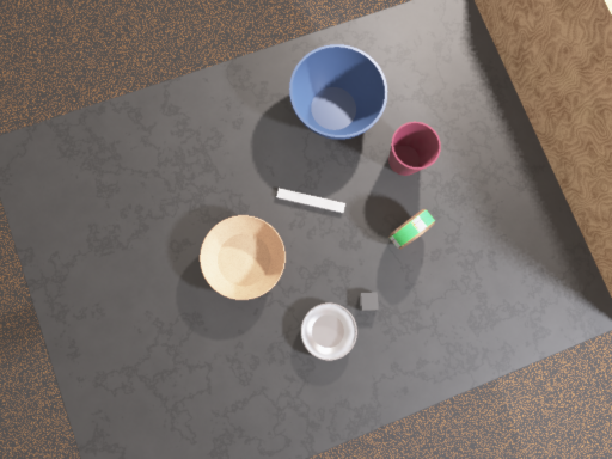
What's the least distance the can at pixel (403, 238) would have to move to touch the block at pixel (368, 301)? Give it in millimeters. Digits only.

90

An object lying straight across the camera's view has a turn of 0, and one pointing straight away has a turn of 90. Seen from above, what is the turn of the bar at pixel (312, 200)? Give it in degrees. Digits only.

12

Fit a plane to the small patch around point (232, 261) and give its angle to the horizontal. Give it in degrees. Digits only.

0

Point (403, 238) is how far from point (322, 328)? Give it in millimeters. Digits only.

225

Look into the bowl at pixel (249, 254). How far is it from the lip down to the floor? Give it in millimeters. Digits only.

41

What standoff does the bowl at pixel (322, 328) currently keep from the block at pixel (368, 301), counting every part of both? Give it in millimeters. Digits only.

22

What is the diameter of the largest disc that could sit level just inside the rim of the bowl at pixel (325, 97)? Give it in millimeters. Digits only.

173

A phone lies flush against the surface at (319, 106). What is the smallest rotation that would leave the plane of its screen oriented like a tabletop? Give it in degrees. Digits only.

0

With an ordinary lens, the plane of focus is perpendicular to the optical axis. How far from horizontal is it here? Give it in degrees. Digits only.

10

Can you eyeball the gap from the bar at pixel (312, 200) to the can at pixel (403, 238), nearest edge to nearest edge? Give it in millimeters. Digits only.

98

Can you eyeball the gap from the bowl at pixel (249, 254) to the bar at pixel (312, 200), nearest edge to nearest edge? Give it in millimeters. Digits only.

67

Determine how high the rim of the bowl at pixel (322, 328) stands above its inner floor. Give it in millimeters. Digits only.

25

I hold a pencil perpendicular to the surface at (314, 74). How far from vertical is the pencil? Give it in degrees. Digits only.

60

